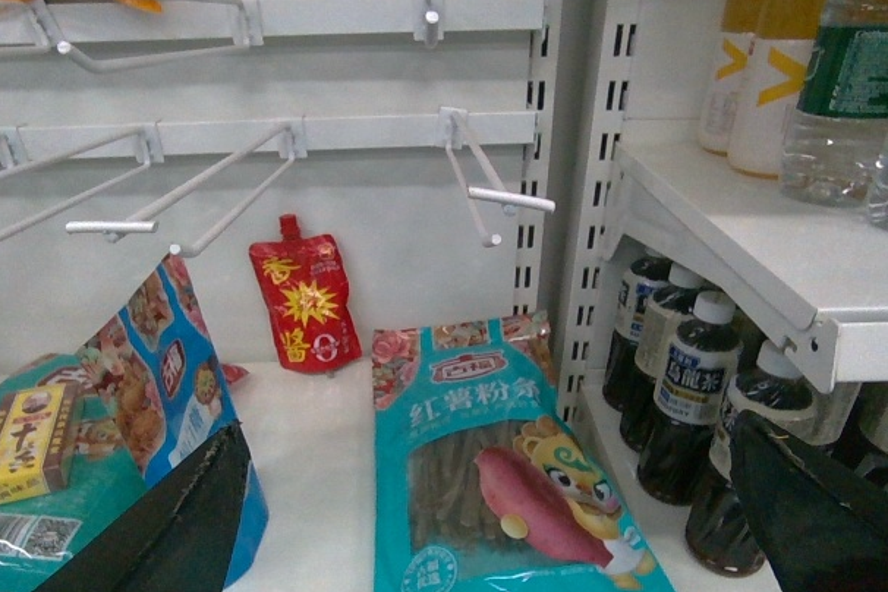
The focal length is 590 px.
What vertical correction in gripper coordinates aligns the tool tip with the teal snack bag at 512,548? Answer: 27.5 cm down
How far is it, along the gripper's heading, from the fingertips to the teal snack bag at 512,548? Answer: 19.4 cm
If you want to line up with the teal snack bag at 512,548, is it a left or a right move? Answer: right
